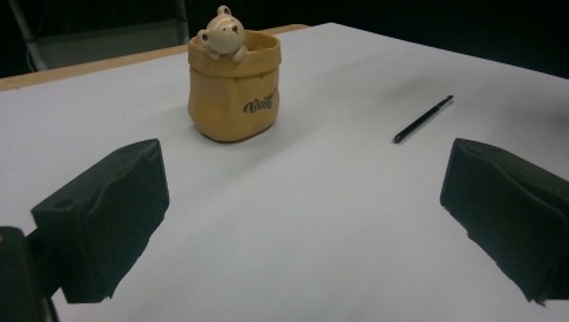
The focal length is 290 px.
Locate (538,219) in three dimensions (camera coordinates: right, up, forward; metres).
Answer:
(0.055, -0.012, 0.062)

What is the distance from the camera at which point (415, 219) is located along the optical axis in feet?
0.66

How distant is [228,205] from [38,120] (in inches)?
8.58

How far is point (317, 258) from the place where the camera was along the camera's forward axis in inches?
6.70

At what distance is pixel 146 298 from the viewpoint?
0.14 m

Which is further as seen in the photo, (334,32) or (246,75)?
(334,32)

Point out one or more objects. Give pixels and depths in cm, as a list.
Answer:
- pot (232, 85): 22.9 cm
- pen (423, 118): 31.5 cm
- bear (223, 32): 20.0 cm

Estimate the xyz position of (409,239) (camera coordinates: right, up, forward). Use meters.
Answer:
(0.080, -0.050, 0.186)

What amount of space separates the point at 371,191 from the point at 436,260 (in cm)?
6.5

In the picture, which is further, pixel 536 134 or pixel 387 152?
pixel 536 134

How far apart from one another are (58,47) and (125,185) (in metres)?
1.80

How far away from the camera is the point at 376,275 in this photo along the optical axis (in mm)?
163

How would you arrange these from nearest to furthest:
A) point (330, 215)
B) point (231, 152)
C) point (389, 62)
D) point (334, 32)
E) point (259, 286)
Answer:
point (259, 286) → point (330, 215) → point (231, 152) → point (389, 62) → point (334, 32)

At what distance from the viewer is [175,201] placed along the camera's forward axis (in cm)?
20.0

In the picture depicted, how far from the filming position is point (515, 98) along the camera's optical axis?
38.9cm

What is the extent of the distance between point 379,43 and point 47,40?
5.149 ft

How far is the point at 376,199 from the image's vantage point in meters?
0.21

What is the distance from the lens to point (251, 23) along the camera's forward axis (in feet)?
7.73
